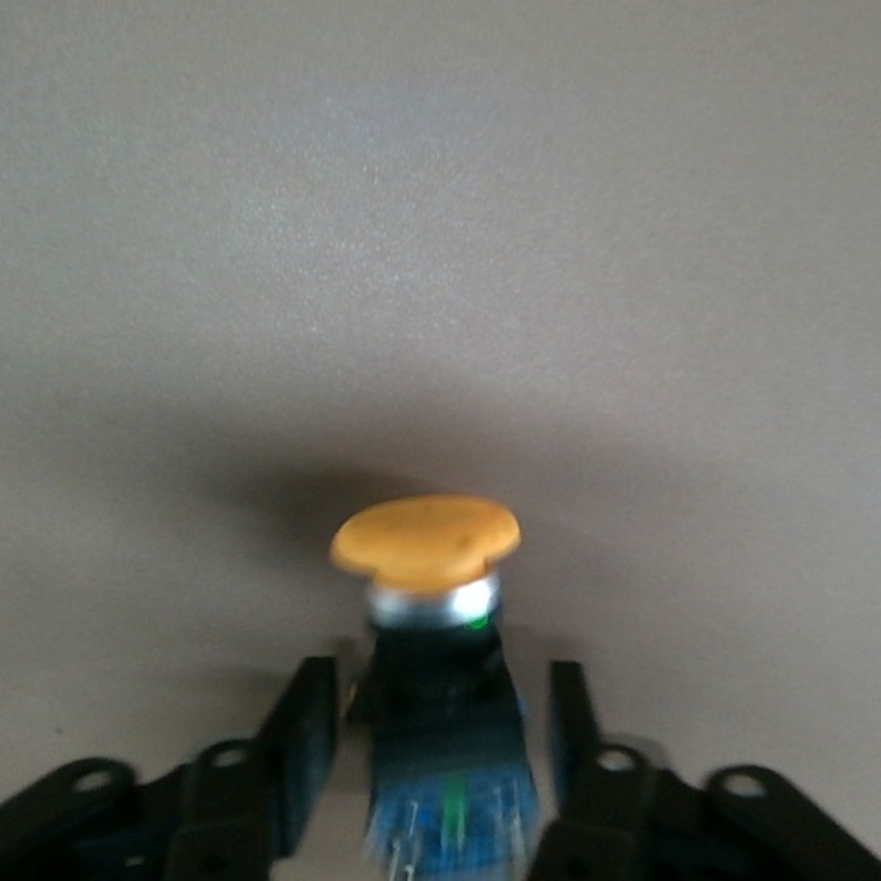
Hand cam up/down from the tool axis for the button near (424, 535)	Up.
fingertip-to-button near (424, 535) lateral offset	Left: 0.003 m.
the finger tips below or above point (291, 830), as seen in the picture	Above.
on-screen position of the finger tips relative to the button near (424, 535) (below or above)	Below.
